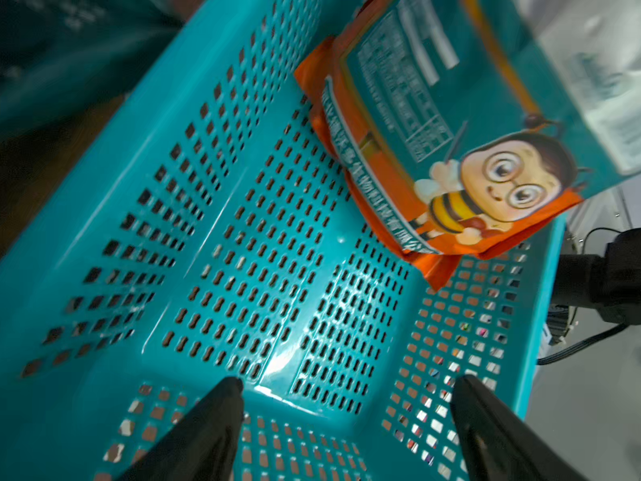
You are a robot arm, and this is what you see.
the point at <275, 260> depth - 8 in
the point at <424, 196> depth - 7 in
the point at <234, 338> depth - 8 in
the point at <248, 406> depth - 8 in
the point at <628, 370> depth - 18 in
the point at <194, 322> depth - 8 in
